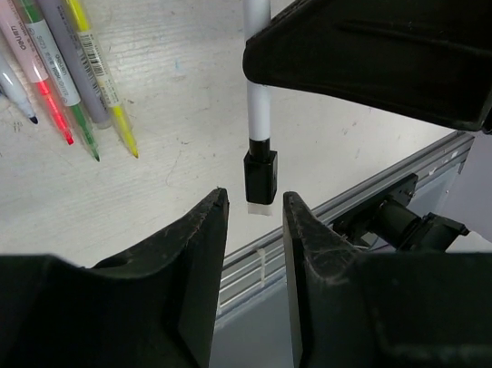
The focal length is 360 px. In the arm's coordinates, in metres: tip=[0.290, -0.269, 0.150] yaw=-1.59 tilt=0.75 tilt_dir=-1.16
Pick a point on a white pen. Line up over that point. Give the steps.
White pen: at (6, 84)
Where the gripper would land: (240, 186)
Error right in the image ≈ -0.063 m
Error up in the image ≈ 0.028 m
Image right, in the arm's axes = (cos(yaw), sin(yaw)) = (cos(-1.59), sin(-1.59)) = (-0.019, -1.000)
Image up, in the arm's axes = (-sin(yaw), cos(yaw)) = (1.000, -0.019)
Move = error right × image right + error up × image up = -0.063 × (-0.019, -1.000) + 0.028 × (1.000, -0.019) = (0.029, 0.062) m
New position = tip + move = (0.290, -0.269) + (0.029, 0.062) = (0.319, -0.207) m
Distance to move = √(0.029² + 0.062²) = 0.068 m
Lined up already (within 0.02 m)? 0.068 ≥ 0.02, so no
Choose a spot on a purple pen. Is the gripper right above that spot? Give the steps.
Purple pen: at (51, 3)
Where the gripper would land: (240, 186)
Error right in the image ≈ -0.031 m
Error up in the image ≈ 0.063 m
Image right, in the arm's axes = (cos(yaw), sin(yaw)) = (cos(-1.59), sin(-1.59)) = (-0.019, -1.000)
Image up, in the arm's axes = (-sin(yaw), cos(yaw)) = (1.000, -0.019)
Move = error right × image right + error up × image up = -0.031 × (-0.019, -1.000) + 0.063 × (1.000, -0.019) = (0.064, 0.030) m
New position = tip + move = (0.290, -0.269) + (0.064, 0.030) = (0.354, -0.239) m
Distance to move = √(0.064² + 0.030²) = 0.071 m
Lined up (within 0.02 m)? 0.071 ≥ 0.02, so no
